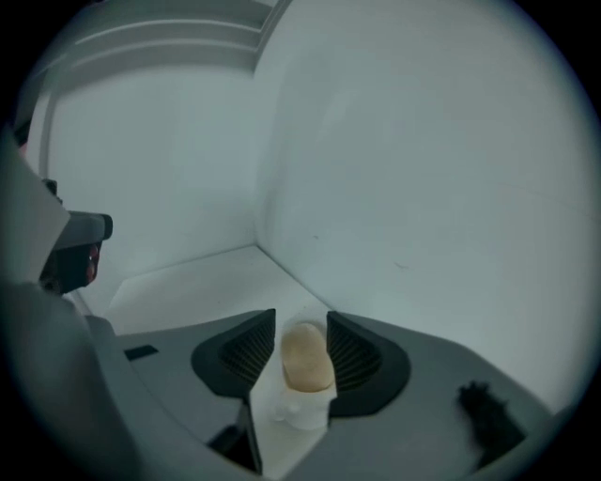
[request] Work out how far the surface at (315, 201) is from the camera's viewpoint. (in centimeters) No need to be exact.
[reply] 28
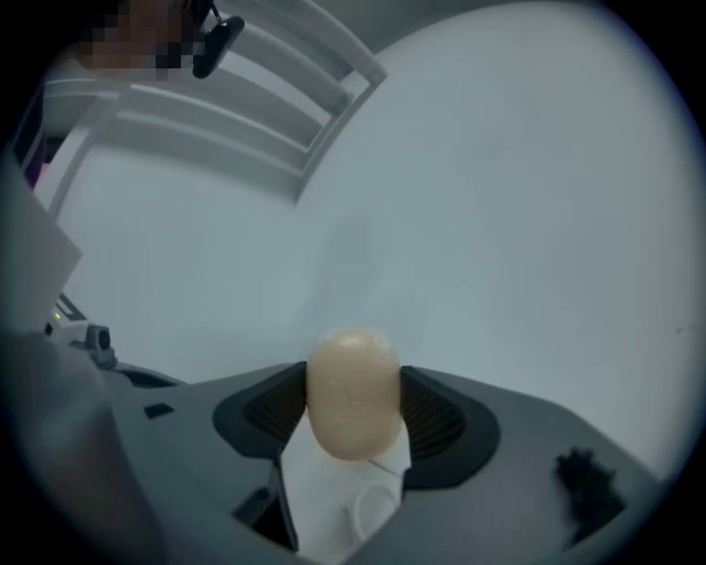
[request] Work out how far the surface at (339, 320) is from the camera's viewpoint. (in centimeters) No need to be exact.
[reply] 40
